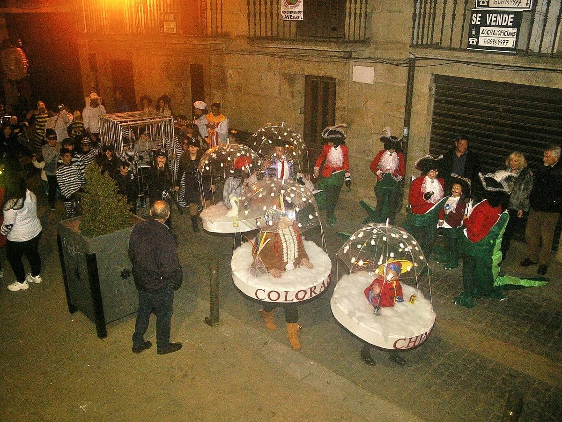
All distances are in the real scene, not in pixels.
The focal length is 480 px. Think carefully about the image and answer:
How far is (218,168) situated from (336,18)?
507cm

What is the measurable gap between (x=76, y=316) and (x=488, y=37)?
341 inches

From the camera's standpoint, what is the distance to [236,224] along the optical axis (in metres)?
7.88

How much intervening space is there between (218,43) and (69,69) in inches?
395

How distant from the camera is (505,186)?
271 inches

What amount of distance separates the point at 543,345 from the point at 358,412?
2.99 m

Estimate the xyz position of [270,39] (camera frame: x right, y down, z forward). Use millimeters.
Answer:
(-273, -4435, 12460)

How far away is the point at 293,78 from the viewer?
12.9 metres

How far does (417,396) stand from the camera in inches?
218

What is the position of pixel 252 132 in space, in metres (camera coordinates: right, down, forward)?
(-0.86, -2.33, 14.39)

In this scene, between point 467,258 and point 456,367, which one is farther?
point 467,258

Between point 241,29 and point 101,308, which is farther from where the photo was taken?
point 241,29

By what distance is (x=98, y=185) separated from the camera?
20.0 ft

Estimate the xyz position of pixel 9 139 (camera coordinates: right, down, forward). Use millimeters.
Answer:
(-7042, -1862, 12451)

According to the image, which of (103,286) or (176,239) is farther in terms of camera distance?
(176,239)

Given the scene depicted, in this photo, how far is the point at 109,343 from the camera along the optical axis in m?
6.42

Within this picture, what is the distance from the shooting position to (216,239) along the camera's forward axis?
383 inches

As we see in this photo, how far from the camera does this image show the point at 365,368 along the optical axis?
6.01 m

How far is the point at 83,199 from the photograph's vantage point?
241 inches

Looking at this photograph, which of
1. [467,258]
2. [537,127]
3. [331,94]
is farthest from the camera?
[331,94]

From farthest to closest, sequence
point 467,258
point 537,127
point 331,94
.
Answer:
point 331,94, point 537,127, point 467,258

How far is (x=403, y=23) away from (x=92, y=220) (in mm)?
7663

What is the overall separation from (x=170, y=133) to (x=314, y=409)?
836cm
